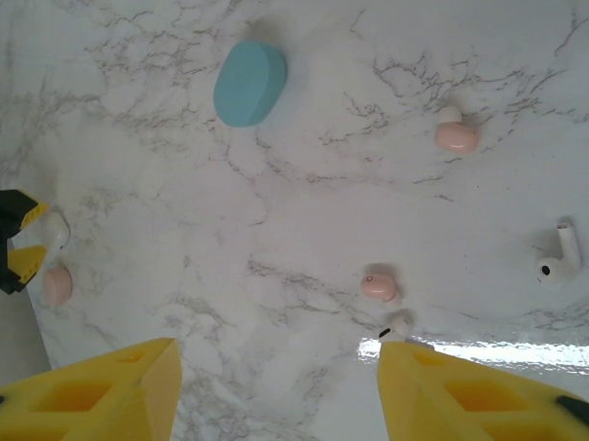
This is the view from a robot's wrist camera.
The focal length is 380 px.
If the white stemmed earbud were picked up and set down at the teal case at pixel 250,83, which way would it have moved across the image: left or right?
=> left
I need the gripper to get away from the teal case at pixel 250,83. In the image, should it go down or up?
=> down
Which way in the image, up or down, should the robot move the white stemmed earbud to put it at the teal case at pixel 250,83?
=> up
